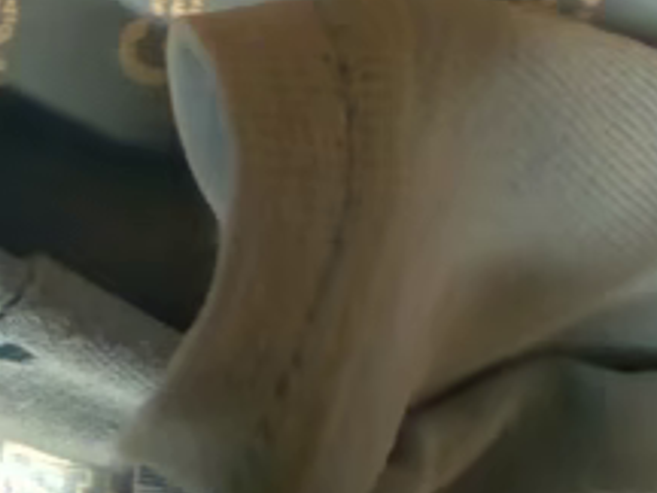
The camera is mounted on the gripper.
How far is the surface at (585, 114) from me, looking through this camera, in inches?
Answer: The camera is 4.7 in from the surface at (585, 114).
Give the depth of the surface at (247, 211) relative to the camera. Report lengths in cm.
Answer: 9.2 cm or so.
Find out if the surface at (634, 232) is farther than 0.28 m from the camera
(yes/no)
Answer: no
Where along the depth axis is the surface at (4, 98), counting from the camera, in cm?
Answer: 12.7 cm or so.
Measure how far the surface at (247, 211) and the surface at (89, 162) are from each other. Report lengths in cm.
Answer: Best guess: 4.7 cm.
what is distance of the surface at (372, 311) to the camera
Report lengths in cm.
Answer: Looks like 9.7 cm.
